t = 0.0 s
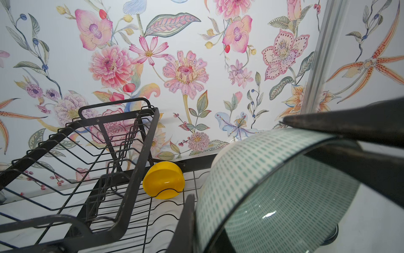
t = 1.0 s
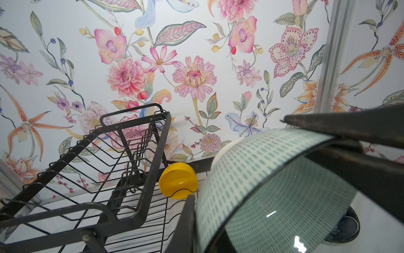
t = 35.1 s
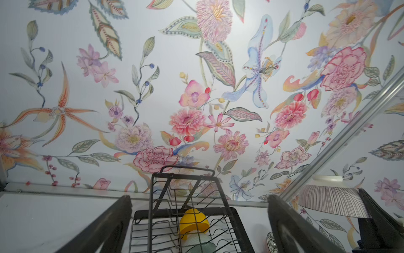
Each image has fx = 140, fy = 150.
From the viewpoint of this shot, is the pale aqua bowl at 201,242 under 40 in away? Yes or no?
yes
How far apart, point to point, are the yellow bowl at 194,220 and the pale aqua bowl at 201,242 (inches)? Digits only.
2.5
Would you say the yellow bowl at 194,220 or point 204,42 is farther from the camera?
yellow bowl at 194,220
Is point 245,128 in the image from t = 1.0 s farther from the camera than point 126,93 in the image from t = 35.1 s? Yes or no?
yes
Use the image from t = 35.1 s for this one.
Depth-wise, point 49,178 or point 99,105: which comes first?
point 99,105
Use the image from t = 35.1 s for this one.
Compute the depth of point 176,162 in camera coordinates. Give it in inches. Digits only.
22.5
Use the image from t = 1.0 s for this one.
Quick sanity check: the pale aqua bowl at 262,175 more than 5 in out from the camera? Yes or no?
no
